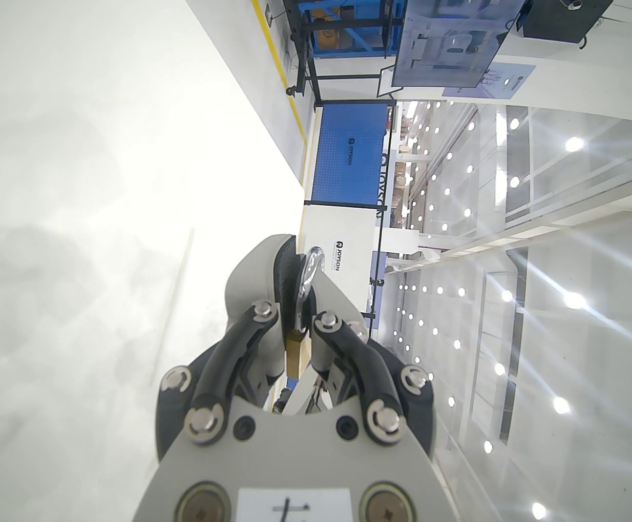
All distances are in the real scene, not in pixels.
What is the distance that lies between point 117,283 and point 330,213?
3255mm

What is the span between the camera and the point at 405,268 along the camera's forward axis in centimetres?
710.2

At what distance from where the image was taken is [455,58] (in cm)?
214.6

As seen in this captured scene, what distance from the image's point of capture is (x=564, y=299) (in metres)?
3.789

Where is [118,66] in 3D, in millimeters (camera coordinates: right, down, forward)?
(-155, -153, 170)

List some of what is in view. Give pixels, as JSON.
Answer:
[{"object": "silver steel shackle", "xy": [311, 272]}]

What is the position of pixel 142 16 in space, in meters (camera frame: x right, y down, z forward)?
(-0.145, -0.205, 0.177)

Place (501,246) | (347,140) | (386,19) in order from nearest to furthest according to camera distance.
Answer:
(386,19) < (347,140) < (501,246)

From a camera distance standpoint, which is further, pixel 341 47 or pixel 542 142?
pixel 542 142

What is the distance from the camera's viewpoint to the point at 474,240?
529.2cm

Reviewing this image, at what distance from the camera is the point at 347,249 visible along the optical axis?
3278mm

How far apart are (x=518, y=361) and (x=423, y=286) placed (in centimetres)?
297.3

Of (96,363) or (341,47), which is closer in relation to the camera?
(96,363)

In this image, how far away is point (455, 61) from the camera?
2.174 meters

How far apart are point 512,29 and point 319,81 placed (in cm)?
209.1

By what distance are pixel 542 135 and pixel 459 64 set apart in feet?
10.935

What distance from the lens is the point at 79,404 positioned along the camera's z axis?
0.184 metres

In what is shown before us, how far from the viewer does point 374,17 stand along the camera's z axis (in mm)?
2099
